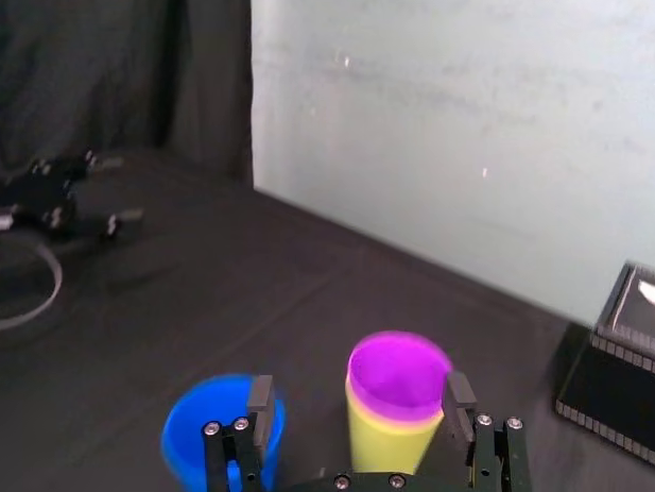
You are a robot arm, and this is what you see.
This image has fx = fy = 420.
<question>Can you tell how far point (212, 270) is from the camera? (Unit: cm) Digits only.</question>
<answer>49.9</answer>
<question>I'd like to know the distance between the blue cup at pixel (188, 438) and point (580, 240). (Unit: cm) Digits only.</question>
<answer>64.4</answer>
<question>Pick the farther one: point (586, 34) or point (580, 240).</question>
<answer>point (580, 240)</answer>
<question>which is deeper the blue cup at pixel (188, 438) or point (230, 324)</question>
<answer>point (230, 324)</answer>
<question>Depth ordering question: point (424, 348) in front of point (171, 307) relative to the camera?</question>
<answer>yes</answer>
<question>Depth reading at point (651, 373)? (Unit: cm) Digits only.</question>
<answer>27.7</answer>
